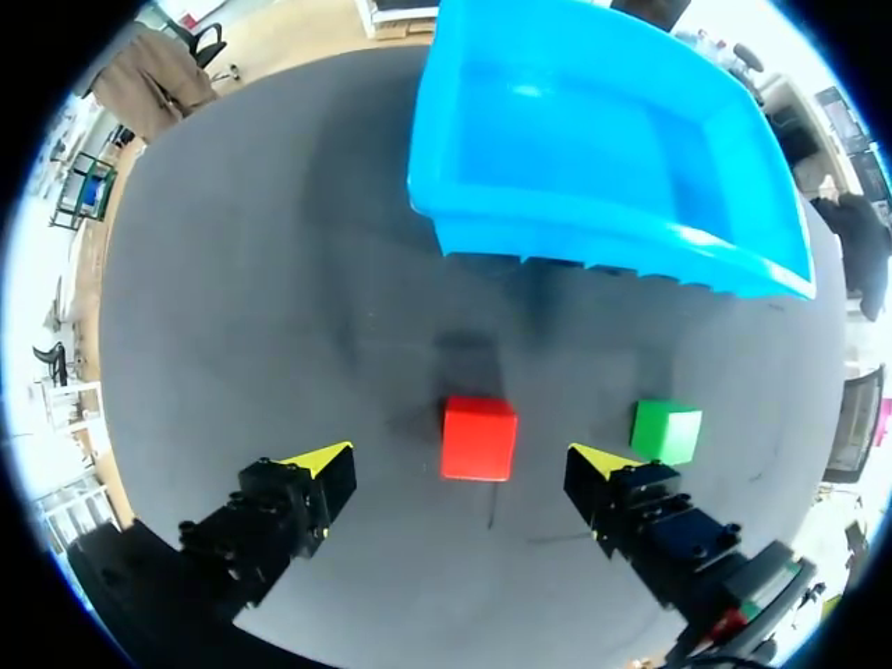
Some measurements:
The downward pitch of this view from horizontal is 88 degrees.
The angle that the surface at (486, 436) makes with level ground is 1 degree.
